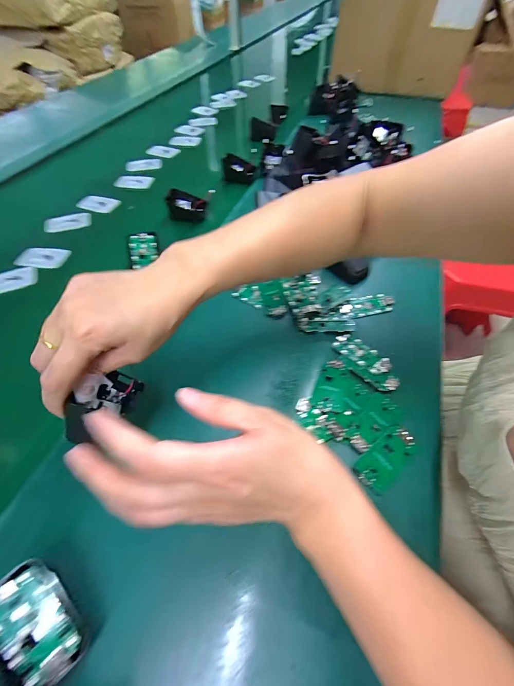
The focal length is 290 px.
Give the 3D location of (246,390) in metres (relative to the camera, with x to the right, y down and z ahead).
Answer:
(-0.011, 0.051, 0.312)

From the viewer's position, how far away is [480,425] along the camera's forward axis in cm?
19.4

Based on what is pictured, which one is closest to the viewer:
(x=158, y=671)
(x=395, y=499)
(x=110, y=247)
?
(x=158, y=671)

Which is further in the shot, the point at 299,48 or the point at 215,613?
the point at 299,48

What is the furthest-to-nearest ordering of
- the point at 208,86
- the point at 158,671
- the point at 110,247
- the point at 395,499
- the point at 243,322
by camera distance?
the point at 208,86, the point at 110,247, the point at 243,322, the point at 395,499, the point at 158,671

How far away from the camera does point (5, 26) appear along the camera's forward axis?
1.527 m

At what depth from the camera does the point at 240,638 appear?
20.3cm

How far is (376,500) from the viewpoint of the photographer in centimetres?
24.7

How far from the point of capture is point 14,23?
1494 mm

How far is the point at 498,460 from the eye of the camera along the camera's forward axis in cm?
18.0

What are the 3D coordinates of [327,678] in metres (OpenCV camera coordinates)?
(0.046, 0.218, 0.189)

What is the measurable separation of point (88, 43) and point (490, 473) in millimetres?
2470

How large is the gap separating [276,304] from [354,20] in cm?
101.9

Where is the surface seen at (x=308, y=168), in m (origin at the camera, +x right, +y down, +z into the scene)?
(0.085, -0.285, 0.477)

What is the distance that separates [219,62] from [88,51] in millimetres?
908

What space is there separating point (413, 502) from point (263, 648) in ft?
0.510

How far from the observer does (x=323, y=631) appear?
20.4cm

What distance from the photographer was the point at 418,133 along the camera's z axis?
2.208ft

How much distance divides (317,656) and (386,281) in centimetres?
37.8

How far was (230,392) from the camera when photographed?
31.0 cm

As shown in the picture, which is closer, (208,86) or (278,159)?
(278,159)

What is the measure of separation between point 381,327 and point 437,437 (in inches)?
5.38

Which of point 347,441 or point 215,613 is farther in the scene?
point 347,441
